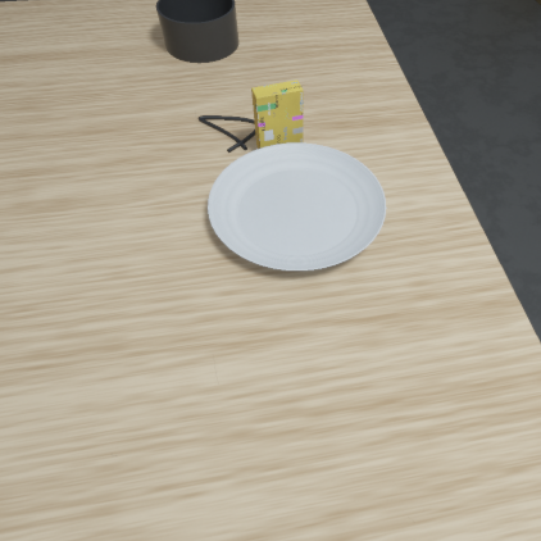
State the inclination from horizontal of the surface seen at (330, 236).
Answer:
roughly 0°
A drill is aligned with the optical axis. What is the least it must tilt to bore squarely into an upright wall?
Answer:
roughly 52°
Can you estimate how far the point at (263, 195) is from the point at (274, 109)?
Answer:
roughly 0.09 meters
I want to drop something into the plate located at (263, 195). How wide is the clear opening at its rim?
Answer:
roughly 0.18 meters
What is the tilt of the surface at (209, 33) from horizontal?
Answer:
roughly 89°
